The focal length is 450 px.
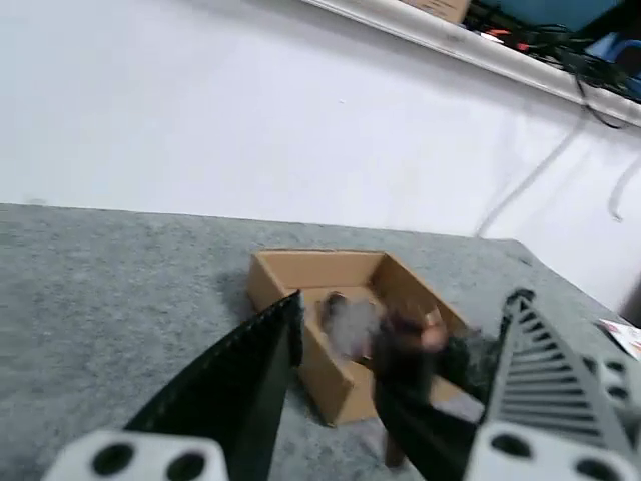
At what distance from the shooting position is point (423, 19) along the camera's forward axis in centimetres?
47.2

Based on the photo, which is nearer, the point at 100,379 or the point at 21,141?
the point at 100,379

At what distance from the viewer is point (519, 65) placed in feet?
1.841

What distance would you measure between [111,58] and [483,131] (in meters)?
0.464

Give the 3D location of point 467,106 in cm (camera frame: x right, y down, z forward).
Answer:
(18.9, -17.4, 58.6)

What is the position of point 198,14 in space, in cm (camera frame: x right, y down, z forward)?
(-10.7, -19.9, 39.8)

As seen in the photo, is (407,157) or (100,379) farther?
(407,157)

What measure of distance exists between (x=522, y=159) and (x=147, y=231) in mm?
543

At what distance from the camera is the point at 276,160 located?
0.512 metres

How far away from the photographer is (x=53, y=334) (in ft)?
0.945

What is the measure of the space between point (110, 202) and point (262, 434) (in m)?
0.419

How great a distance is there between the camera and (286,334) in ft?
0.383

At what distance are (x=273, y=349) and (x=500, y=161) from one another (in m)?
0.637

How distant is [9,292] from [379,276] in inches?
12.60

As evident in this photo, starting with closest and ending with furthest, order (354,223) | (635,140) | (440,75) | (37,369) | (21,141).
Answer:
(37,369) < (21,141) < (440,75) < (354,223) < (635,140)

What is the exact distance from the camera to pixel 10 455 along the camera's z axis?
21.4 cm

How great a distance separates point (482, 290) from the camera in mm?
553

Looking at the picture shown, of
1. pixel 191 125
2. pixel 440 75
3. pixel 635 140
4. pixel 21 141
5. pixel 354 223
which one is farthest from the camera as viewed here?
pixel 635 140

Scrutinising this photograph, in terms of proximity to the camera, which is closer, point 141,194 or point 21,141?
point 21,141

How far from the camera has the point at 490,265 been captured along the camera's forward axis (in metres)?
0.637

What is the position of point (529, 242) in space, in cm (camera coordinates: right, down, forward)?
(36.6, 0.1, 79.6)

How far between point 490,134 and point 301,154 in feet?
0.928

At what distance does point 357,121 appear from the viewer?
52.9 cm
